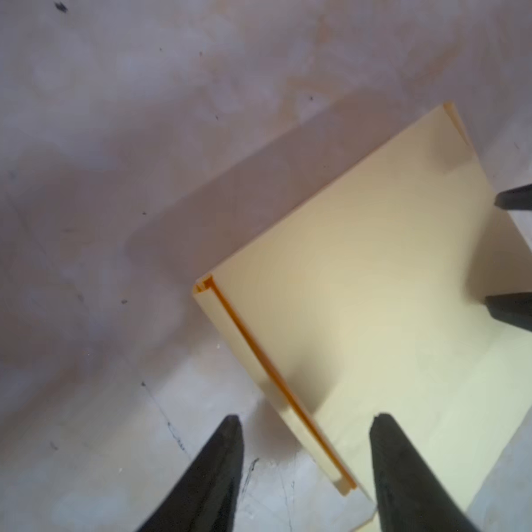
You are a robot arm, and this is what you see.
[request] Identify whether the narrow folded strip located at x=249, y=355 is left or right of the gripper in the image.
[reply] left
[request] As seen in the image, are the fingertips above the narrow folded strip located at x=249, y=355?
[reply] no
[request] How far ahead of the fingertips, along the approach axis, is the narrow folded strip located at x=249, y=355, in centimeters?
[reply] 2.2 cm
